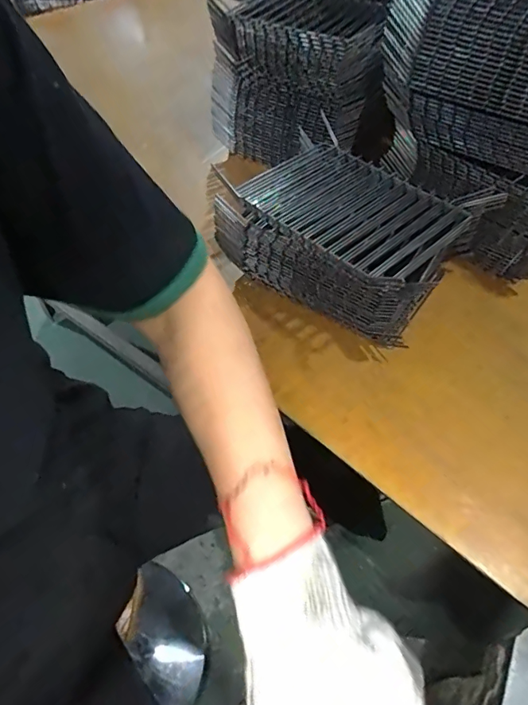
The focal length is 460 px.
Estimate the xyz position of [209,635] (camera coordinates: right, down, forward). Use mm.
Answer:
(-119, 620, 1017)

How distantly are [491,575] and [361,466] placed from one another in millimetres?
158

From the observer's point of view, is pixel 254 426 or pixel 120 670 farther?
pixel 120 670

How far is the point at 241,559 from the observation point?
0.247 meters

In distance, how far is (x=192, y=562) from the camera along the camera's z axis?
1.102 meters

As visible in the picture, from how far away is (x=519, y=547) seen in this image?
18.42 inches

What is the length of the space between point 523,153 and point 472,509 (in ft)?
1.512

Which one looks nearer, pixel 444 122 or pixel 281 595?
pixel 281 595

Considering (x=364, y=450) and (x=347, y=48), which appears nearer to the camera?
(x=364, y=450)

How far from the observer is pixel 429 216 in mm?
613

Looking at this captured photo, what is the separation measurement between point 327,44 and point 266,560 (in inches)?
29.95

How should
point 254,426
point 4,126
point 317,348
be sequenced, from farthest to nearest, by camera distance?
point 317,348, point 254,426, point 4,126

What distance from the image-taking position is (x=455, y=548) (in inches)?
18.34

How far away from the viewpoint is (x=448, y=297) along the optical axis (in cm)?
68.8

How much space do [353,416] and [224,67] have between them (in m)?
0.684

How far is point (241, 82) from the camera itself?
848 millimetres

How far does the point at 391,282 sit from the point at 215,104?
0.603m

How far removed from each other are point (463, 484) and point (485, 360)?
0.622 feet

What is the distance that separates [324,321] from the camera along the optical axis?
641 mm

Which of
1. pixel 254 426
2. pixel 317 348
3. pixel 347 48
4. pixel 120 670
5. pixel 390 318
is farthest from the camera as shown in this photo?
pixel 347 48

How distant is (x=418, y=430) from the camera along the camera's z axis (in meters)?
0.547

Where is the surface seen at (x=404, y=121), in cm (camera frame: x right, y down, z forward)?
(20.5, -33.7, 67.7)

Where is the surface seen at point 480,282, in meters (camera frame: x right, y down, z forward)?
(0.328, -0.107, 0.703)
